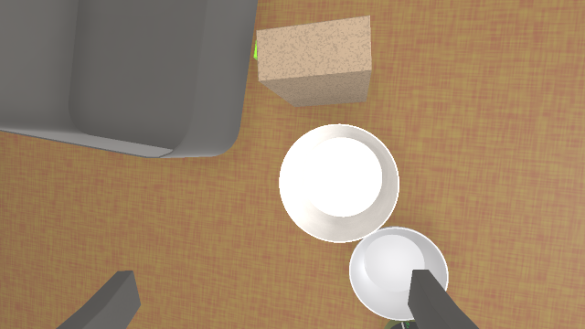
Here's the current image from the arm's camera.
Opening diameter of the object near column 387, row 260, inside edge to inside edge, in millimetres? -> 95
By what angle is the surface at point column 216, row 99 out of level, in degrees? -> 90
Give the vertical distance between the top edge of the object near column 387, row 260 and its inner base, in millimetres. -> 31
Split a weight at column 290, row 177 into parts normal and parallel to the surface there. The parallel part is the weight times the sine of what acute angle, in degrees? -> 84
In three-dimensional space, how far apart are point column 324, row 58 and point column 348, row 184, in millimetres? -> 174
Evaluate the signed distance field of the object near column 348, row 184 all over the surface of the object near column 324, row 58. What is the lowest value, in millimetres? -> 31
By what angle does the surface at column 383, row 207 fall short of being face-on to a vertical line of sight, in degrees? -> 84
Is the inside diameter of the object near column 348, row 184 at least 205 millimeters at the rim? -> No.
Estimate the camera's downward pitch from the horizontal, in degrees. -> 78
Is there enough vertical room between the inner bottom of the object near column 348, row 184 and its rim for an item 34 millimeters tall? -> Yes.
